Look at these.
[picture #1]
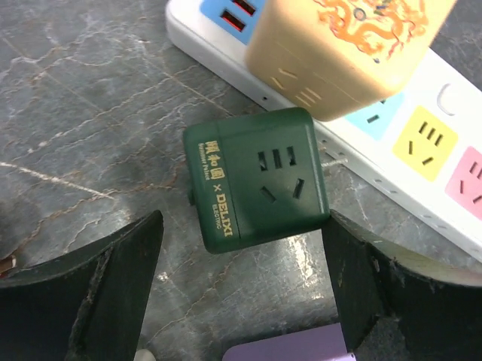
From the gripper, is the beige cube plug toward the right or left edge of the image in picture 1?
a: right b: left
a
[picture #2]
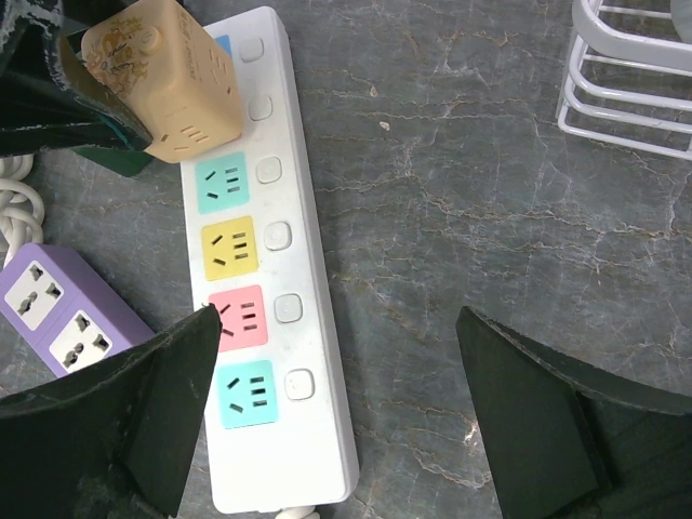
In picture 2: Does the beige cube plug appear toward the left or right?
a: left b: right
a
